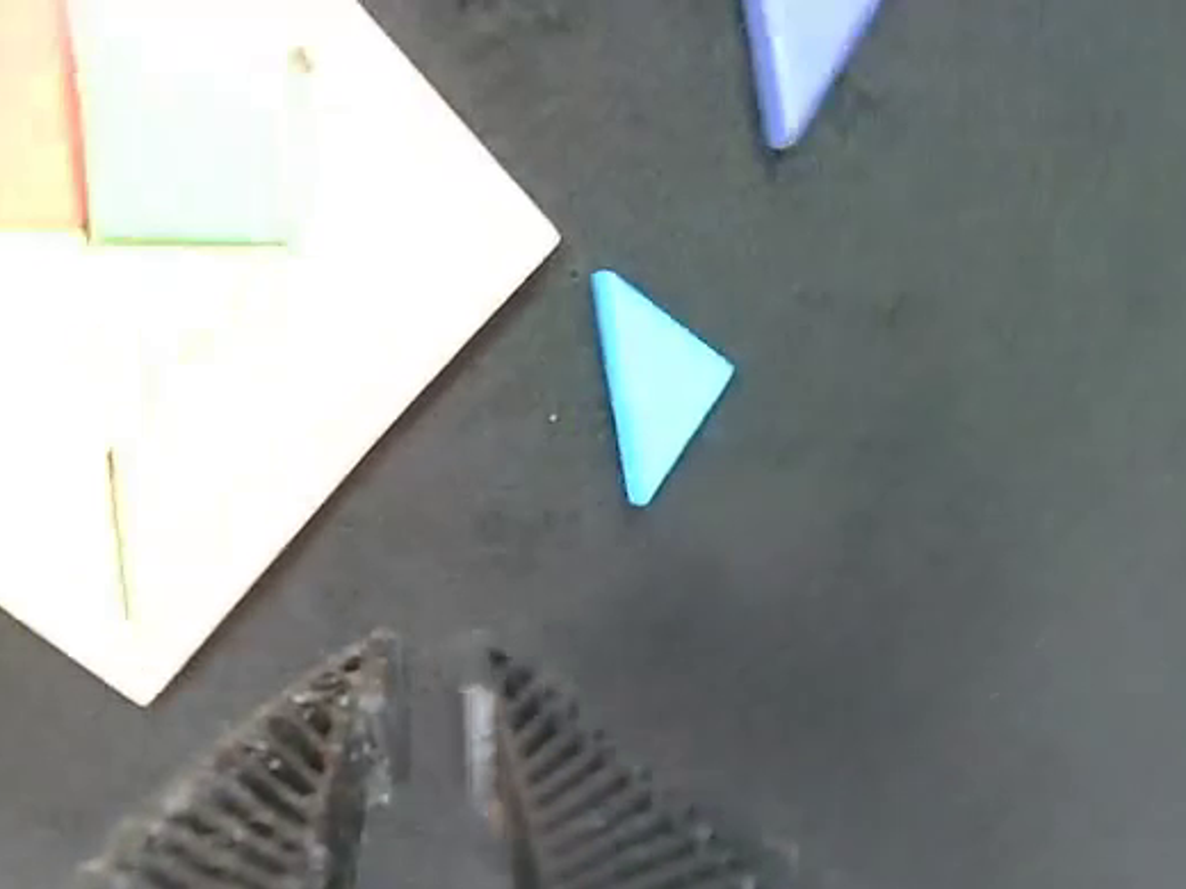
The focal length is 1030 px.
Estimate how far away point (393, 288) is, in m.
0.201
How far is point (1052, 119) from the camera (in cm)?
23.3
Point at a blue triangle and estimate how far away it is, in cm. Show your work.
Pixel: (667, 377)
Endpoints: (610, 390), (732, 370)
Size in pixels = sqrt((732 - 610)^2 + (390 - 370)^2) = 124 px
Real size: about 2.8 cm
Distance from the camera = focal length * real size / size in pixels = 1030 * 2.8 / 124 = 23.3 cm
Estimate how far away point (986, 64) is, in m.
0.226
